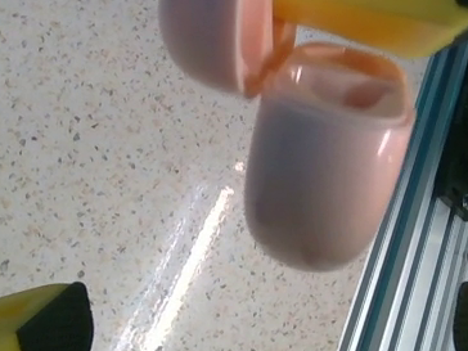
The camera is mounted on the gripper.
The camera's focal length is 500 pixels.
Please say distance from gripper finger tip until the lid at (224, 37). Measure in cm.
5.3 centimetres
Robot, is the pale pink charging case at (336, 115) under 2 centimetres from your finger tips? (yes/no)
no
